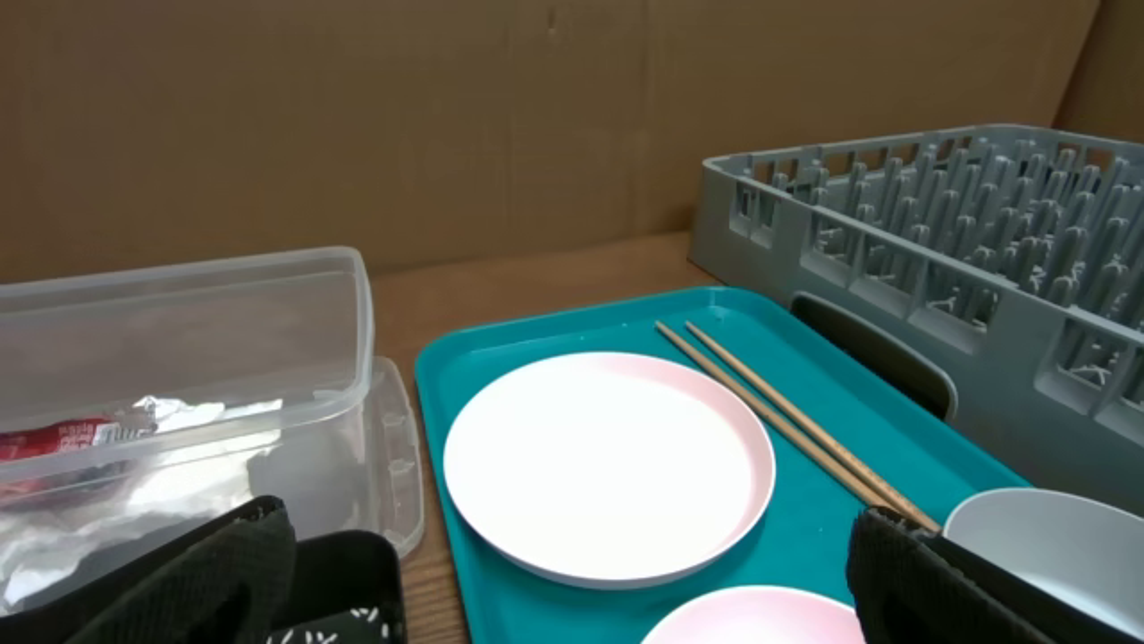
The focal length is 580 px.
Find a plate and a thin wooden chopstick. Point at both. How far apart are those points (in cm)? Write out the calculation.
Plate: at (610, 455), depth ≈ 35.1 cm
Thin wooden chopstick: at (805, 421), depth ≈ 37.4 cm
Gap across the image ≈ 12.8 cm
Depth gap = 37.4 - 35.1 = 2.3 cm
Total distance = √(gap across the image² + depth gap²) = √(12.8² + 2.3²) = 13.0 cm
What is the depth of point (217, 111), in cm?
48.7
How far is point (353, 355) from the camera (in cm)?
41.1
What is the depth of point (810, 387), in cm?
41.6
